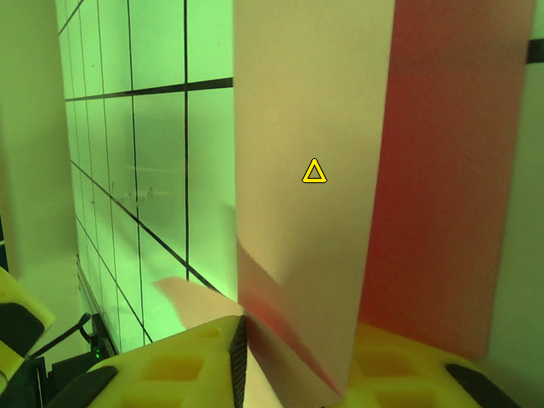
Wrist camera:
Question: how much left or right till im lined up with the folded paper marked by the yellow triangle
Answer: Right 0.008 meters.

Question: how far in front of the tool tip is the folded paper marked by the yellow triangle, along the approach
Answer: 0.006 meters.

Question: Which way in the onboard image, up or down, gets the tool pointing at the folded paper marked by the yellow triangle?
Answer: Up.

